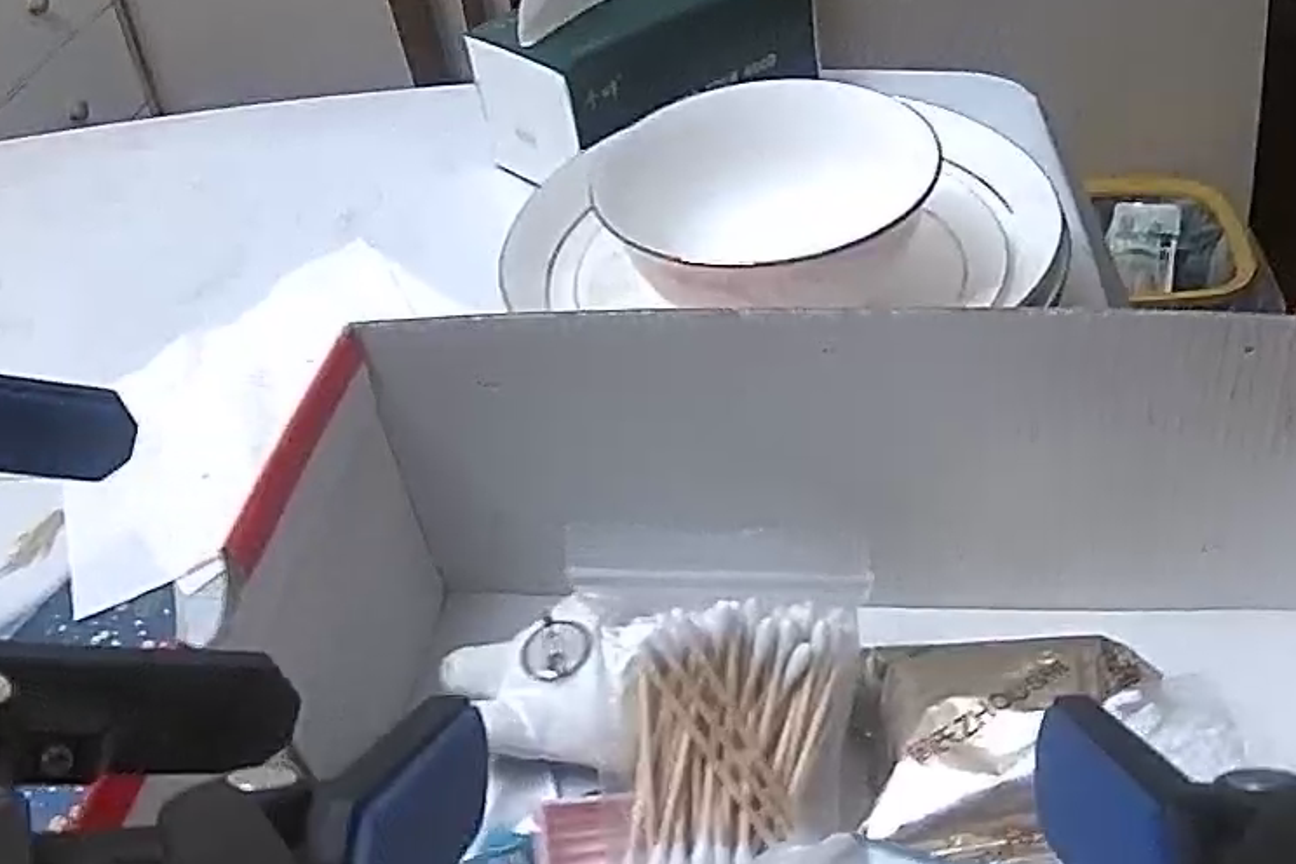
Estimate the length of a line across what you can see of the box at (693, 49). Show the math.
Actual span ≈ 16.4 cm
Opposite edges: (483, 109), (812, 16)
Span in the image = sqrt((812 - 483)^2 + (109 - 16)^2) = 342 px
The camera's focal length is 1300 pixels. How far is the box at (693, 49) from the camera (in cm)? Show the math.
Depth = focal length * actual span / span in the image = 1300 * 16.4 / 342 = 62.3 cm
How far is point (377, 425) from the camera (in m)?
0.359
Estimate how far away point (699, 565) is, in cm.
38.6
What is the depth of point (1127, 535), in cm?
35.5
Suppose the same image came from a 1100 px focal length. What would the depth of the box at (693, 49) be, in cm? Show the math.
Depth = focal length * actual span / span in the image = 1100 * 16.4 / 342 = 52.7 cm
